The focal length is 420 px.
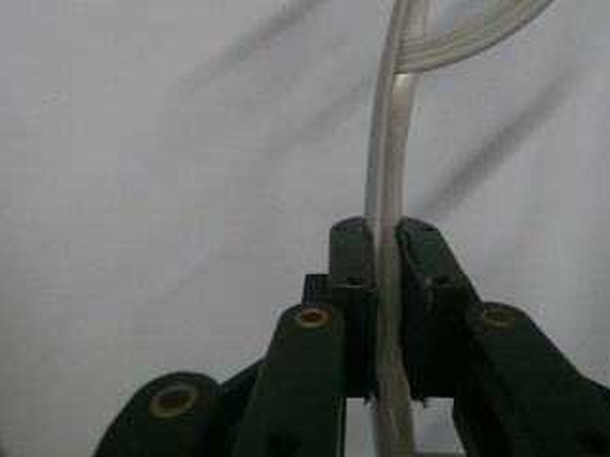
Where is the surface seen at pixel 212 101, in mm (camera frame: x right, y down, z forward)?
(-41, -57, 191)

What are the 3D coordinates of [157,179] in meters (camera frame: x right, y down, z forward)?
(-0.062, -0.020, 0.180)

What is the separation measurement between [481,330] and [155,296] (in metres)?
0.129

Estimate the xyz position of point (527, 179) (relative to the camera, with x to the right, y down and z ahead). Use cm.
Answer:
(9.0, -2.0, 16.1)

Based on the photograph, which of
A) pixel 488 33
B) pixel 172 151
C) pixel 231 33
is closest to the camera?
pixel 488 33

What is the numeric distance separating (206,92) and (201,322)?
0.343 ft

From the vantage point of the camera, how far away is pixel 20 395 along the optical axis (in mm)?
154

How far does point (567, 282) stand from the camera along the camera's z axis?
145 millimetres

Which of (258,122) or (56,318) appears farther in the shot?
(258,122)

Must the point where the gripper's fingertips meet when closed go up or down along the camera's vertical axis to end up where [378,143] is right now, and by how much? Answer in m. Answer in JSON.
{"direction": "up", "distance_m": 0.027}

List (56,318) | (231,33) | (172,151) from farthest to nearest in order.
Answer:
(231,33)
(172,151)
(56,318)

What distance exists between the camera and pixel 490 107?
0.174 m

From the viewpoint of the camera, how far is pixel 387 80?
9.7 cm

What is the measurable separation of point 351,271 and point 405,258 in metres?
0.013

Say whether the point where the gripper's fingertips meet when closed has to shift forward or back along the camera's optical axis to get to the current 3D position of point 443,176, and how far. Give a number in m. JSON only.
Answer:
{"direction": "forward", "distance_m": 0.054}

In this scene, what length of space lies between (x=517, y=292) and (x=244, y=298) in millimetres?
101

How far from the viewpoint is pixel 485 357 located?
0.198ft

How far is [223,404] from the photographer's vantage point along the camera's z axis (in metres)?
0.061

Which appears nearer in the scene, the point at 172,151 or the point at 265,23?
the point at 172,151

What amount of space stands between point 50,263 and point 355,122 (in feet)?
0.447

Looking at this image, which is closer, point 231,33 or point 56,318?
point 56,318

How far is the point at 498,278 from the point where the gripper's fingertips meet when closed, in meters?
0.065

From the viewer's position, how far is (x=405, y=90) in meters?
0.098

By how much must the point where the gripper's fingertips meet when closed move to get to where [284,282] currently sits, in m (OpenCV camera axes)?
(-0.027, 0.013, 0.045)

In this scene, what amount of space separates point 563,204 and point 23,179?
22.5cm

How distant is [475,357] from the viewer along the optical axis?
6.4 centimetres

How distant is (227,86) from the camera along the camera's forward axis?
194 millimetres
